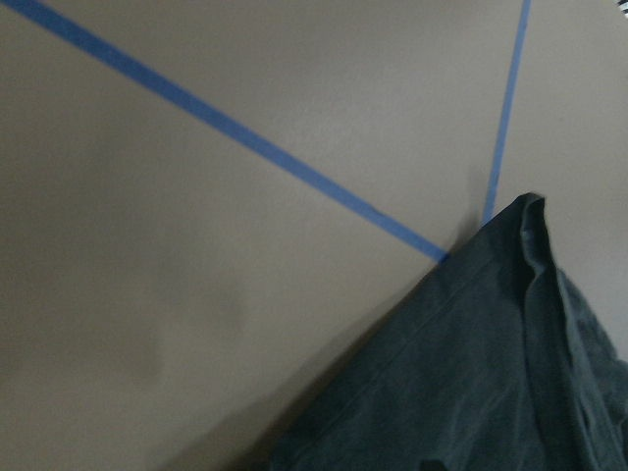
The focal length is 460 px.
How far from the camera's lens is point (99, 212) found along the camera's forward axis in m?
0.19

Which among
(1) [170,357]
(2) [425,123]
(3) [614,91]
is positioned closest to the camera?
(1) [170,357]

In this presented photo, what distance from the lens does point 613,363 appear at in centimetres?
39.1

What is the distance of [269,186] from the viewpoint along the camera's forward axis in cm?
23.5

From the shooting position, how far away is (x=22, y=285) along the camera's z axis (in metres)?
0.17

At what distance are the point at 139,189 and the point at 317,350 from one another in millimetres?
118

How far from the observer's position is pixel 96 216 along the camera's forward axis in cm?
18.8

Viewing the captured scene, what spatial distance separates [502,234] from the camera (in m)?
0.32

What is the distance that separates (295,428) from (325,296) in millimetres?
67

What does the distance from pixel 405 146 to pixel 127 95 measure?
168 millimetres

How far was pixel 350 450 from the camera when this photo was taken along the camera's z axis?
9.20 inches

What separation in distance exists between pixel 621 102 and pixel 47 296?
550 millimetres

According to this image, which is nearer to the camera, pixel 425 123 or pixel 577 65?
pixel 425 123

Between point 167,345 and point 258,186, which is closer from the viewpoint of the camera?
point 167,345

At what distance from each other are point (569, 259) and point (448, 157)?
0.16 meters

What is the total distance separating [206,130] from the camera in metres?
0.22

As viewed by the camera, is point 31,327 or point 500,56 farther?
point 500,56

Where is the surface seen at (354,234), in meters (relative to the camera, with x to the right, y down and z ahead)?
(0.023, -0.002, 0.261)

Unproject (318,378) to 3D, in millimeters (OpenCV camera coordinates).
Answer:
(2, 73, 237)

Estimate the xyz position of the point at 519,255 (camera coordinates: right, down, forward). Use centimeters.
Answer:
(14.8, 1.3, 33.0)

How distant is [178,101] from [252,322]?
0.11 metres

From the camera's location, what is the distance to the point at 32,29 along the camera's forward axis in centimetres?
18.2

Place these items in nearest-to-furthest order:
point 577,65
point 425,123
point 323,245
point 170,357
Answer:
point 170,357
point 323,245
point 425,123
point 577,65
